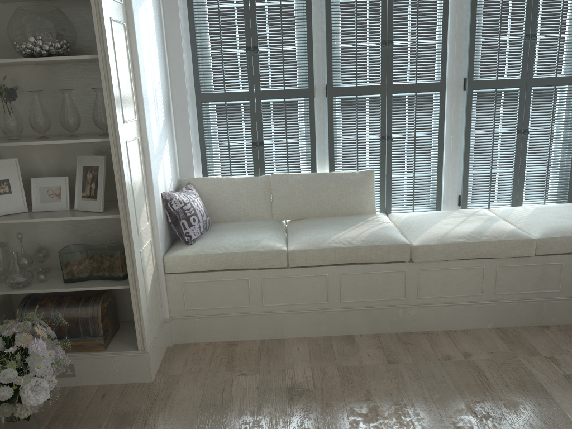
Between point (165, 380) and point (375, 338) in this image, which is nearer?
point (165, 380)

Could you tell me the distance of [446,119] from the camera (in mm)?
3721

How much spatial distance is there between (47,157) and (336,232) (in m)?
1.83

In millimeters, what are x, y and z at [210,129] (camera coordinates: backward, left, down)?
(-3649, 558, -623)

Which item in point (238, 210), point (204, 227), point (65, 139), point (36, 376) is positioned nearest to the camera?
point (36, 376)

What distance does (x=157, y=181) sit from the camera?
3.07m

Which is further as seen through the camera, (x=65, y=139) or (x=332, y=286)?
(x=332, y=286)

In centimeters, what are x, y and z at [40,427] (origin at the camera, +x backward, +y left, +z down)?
(-250, 124, 107)

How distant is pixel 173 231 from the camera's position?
3443 mm

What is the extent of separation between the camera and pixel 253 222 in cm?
360

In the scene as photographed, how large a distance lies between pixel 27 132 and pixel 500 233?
2.92 metres

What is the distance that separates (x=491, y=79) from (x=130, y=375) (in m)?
3.19

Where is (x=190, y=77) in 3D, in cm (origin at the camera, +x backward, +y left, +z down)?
(-360, 69, -99)

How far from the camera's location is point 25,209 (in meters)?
2.78

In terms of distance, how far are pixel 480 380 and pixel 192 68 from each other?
273 cm

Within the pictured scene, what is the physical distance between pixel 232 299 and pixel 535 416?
1799 millimetres

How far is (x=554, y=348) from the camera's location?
2997 mm

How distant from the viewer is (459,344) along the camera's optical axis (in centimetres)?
309

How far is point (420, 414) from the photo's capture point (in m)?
2.47

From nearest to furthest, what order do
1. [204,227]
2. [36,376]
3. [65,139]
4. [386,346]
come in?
[36,376] < [65,139] < [386,346] < [204,227]

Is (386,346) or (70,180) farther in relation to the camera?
(386,346)

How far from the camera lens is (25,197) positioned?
279 cm

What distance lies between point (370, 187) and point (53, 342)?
2.32 meters
